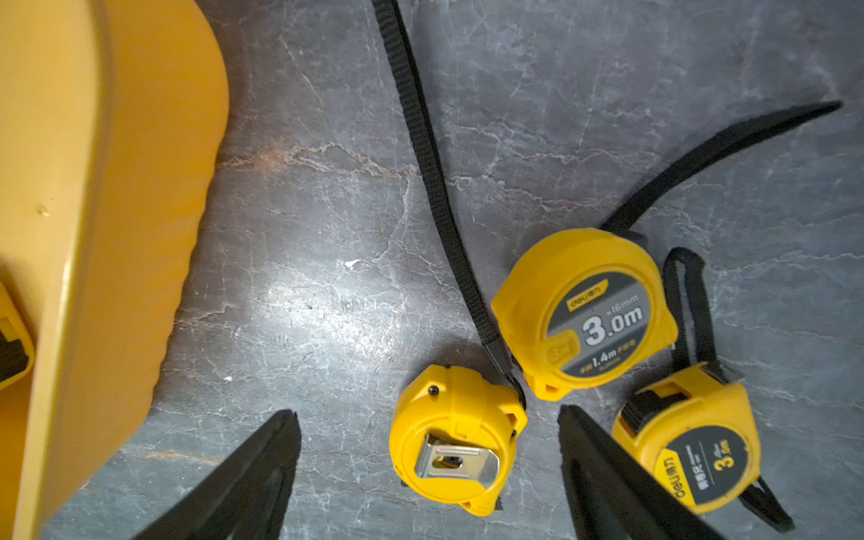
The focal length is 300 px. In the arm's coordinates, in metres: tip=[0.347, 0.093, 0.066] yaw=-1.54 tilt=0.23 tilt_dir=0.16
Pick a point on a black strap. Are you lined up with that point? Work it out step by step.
Black strap: at (430, 149)
Spot straight below the gripper: (431, 340)
Error right in the picture ≈ 0.000 m
Error up in the picture ≈ 0.084 m
Picture right, in the arm's axes = (cos(yaw), sin(yaw)) = (cos(-1.54), sin(-1.54)) = (0.031, -1.000)
Picture up, in the arm's axes = (-sin(yaw), cos(yaw)) = (1.000, 0.031)
Move = error right * picture right + error up * picture up = 0.000 * (0.031, -1.000) + 0.084 * (1.000, 0.031) = (0.084, 0.003) m
Goal = tip + move = (0.347, 0.093) + (0.084, 0.003) = (0.431, 0.096) m
Distance to move = sqrt(0.084^2 + 0.003^2) = 0.084 m
Lined up (within 0.02 m)? 0.084 >= 0.02, so no
